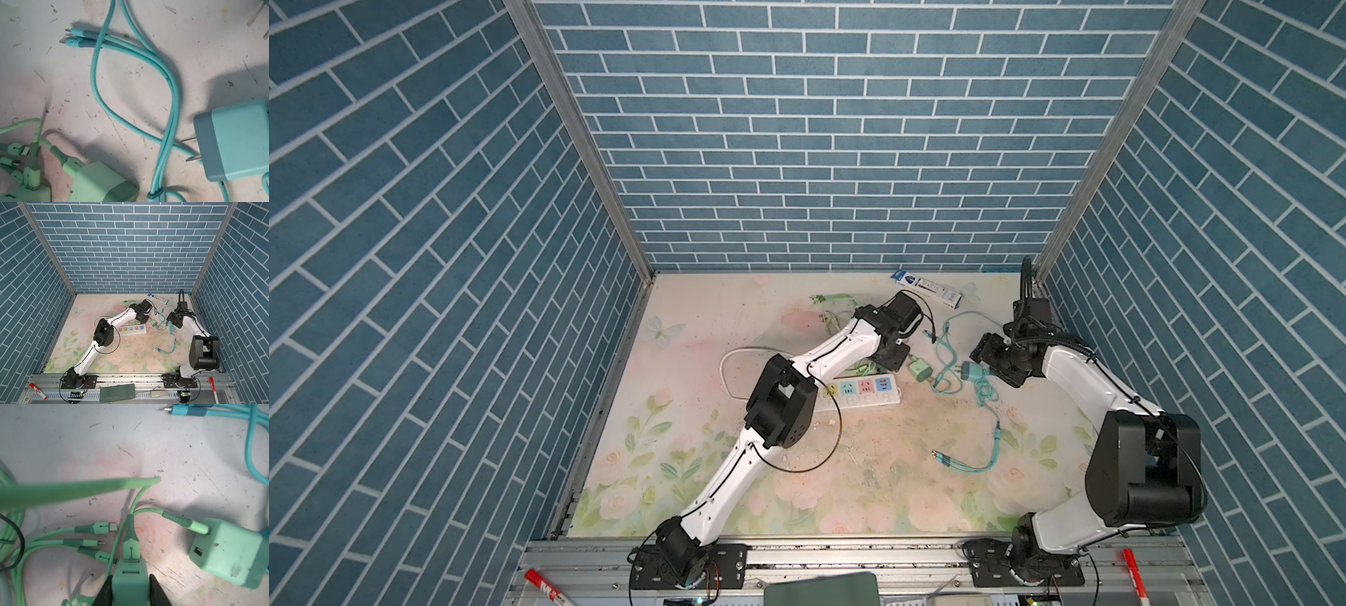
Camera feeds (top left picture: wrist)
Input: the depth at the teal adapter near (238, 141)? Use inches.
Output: 6 in, roughly.
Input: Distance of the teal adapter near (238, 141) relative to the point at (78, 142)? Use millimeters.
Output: 155 mm
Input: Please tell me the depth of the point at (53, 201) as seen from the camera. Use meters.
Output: It's about 0.28 m away.
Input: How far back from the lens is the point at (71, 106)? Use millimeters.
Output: The point at (71, 106) sits about 258 mm away.
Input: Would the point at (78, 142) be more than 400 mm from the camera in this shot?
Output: No
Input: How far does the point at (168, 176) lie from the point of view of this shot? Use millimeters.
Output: Depth: 207 mm.
